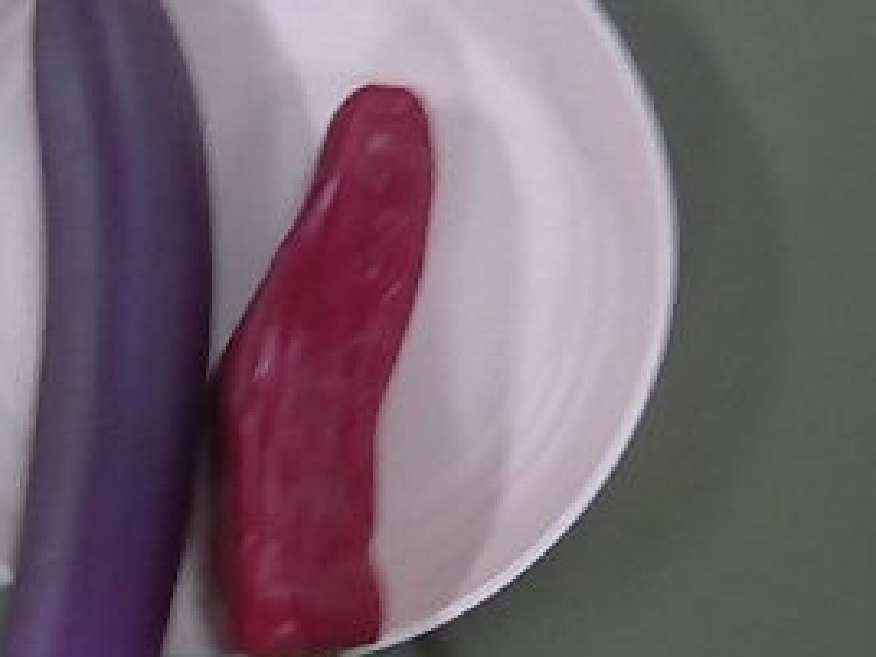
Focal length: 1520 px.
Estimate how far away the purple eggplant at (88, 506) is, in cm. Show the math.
Physical size: about 3.6 cm
Edges: (25, 501), (188, 516)
Apparent size = sqrt((188 - 25)^2 + (516 - 501)^2) = 164 px
Distance from the camera = focal length * physical size / apparent size = 1520 * 3.6 / 164 = 33.4 cm
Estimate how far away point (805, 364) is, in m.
0.37
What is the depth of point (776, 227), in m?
0.37
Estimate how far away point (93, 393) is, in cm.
33.5
